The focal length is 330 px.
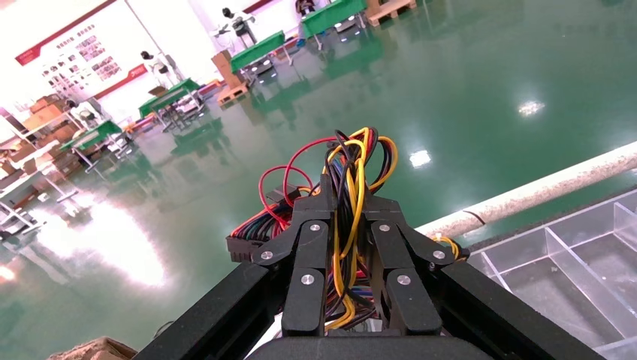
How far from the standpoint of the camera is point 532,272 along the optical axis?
0.386m

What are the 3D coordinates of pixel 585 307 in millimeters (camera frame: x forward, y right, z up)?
(340, 278, -130)

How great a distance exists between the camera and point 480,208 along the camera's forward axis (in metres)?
0.391

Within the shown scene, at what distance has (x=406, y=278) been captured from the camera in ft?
0.295

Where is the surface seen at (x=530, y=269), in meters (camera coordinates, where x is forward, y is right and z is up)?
(0.390, 0.252, -0.104)

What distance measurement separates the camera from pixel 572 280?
36.4 cm

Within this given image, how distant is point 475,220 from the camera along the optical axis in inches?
15.28

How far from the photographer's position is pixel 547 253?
39.5cm

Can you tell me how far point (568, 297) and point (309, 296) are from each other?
0.395 meters

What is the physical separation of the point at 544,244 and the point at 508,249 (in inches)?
1.94

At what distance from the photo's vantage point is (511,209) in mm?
387

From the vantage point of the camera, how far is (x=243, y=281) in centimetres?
9.0

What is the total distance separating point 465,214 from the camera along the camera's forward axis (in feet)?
1.291

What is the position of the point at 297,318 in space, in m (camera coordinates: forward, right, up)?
(0.076, -0.005, -0.032)
